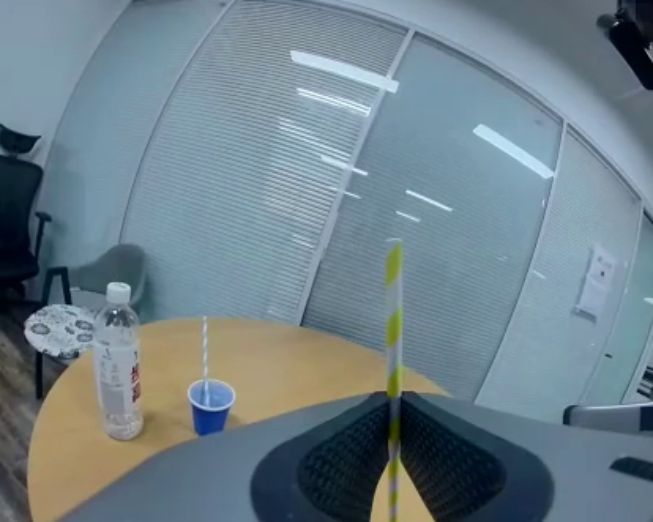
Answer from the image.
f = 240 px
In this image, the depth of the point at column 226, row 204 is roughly 1130 millimetres.
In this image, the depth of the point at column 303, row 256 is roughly 1107 millimetres.
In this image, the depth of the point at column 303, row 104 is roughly 1076 millimetres.
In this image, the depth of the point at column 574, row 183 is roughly 929 millimetres.
